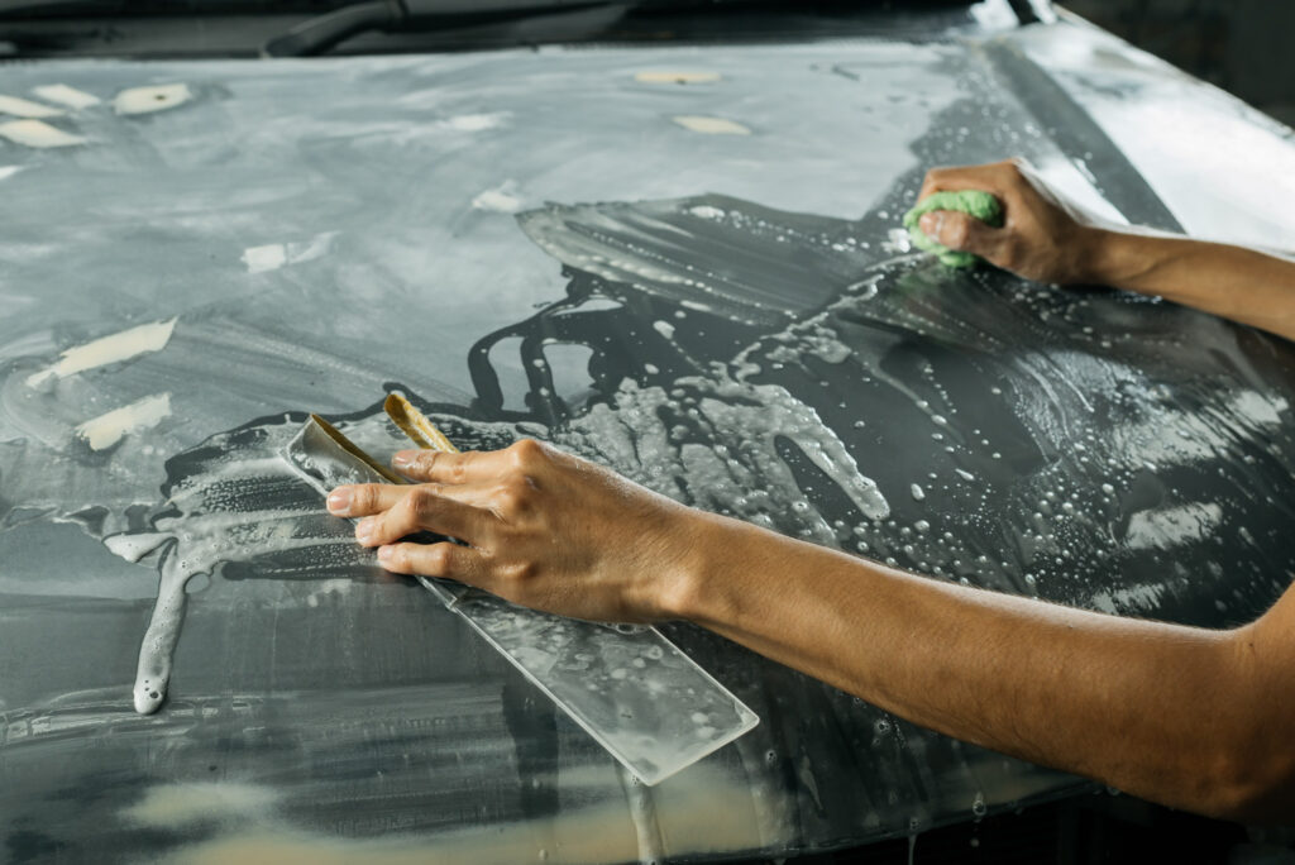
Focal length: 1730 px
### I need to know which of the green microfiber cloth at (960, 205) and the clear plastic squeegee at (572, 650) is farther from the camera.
The green microfiber cloth.

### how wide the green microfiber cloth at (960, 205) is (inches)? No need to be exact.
3 inches.

